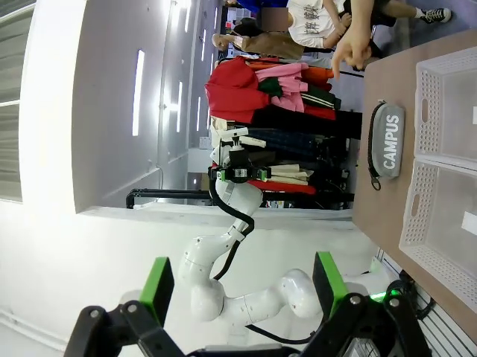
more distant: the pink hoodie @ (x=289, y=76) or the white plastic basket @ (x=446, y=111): the pink hoodie
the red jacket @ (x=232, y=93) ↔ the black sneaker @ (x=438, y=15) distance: 60.1 in
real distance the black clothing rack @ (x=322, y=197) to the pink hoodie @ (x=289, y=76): 41.1 in
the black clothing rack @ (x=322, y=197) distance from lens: 87.0 in
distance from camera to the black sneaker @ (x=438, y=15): 43.8 in
